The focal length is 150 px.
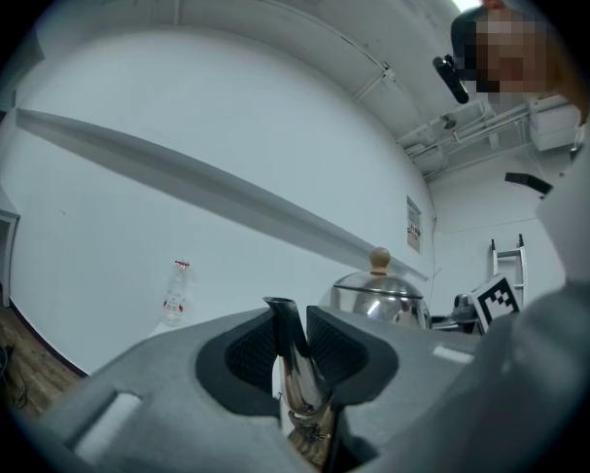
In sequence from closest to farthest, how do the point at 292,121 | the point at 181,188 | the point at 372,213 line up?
the point at 181,188, the point at 292,121, the point at 372,213

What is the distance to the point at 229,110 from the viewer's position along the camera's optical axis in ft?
1.933

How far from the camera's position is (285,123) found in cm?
72.6

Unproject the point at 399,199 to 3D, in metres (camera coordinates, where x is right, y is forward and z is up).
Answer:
(1.002, 1.211, 0.362)

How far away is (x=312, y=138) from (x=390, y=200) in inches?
32.33

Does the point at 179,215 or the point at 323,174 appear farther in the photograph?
the point at 323,174

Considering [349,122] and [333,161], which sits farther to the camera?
[349,122]

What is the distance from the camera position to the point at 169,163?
22.51 inches

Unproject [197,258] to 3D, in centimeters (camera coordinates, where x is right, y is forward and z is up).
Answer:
(-45.6, 61.2, -10.2)

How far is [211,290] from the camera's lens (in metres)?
0.621

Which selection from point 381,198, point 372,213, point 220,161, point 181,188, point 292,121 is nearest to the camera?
point 220,161

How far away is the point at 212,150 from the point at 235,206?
0.954 ft

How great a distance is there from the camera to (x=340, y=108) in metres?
1.020

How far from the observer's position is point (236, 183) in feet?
2.101

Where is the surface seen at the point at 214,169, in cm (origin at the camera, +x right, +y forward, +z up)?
(-35.2, 56.4, 29.3)

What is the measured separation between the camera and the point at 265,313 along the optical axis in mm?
98

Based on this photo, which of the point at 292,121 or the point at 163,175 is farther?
the point at 292,121

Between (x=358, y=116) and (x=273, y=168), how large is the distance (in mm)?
1213

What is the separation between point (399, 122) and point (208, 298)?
2.480m

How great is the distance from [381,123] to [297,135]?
1.470 m

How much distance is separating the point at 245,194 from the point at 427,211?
7.432 feet

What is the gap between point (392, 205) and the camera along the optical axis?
1.113m

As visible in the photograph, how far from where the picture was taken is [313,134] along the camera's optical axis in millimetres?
807
